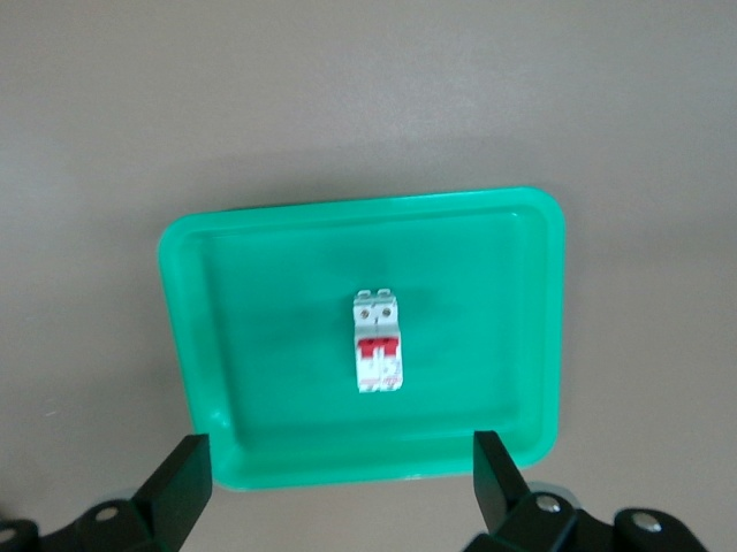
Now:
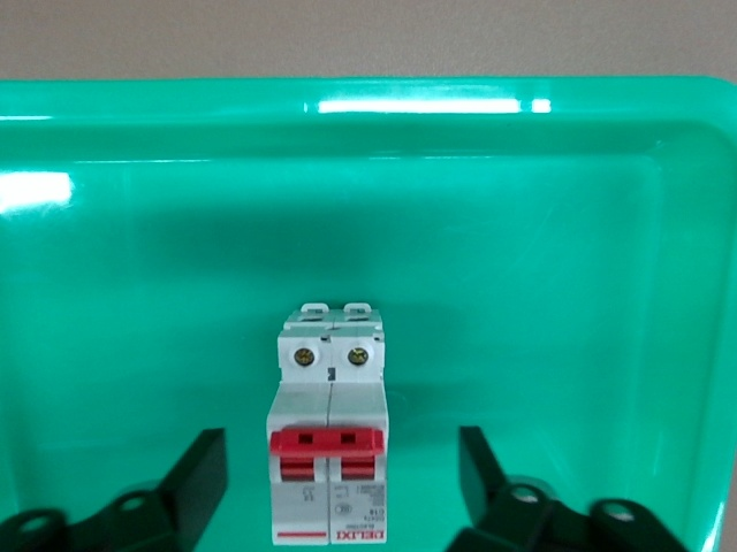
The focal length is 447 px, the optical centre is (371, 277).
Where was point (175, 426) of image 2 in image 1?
[300, 351]
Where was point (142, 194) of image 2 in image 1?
[283, 246]
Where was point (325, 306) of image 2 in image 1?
[369, 291]
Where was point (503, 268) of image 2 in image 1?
[451, 268]
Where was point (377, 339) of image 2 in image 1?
[394, 304]
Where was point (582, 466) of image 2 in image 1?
[498, 361]
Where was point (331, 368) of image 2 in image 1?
[375, 317]
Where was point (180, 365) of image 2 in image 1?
[302, 322]
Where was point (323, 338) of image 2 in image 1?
[372, 306]
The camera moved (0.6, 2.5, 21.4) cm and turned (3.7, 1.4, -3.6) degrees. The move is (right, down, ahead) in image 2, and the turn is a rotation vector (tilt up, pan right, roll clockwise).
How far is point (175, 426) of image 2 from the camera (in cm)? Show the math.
Same point in image 1: (300, 351)
Lens distortion: small
Without the rotation = (300, 351) rotated by (-3.7, -1.4, 3.6) degrees = (282, 376)
Disparity in x = 282 − 175 = 107 px
Pixels from centre = 282 − 371 = -89 px
Depth = (focal length × move right − pixels from centre × move ahead) / disparity = (447 × 0.6 − (-89) × 21.4) / 107 = (268.2 − (-1904.6)) / 107 = 2172.8 / 107 = 20.3 cm
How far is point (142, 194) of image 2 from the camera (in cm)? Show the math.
Same point in image 1: (283, 246)
Lens distortion: small
Without the rotation = (283, 246) rotated by (-3.7, -1.4, 3.6) degrees = (273, 269)
Disparity in x = 273 − 142 = 131 px
Pixels from centre = 273 − 371 = -98 px
Depth = (focal length × move right − pixels from centre × move ahead) / disparity = (447 × 0.6 − (-98) × 21.4) / 131 = (268.2 − (-2097.2)) / 131 = 2365.4 / 131 = 18.1 cm
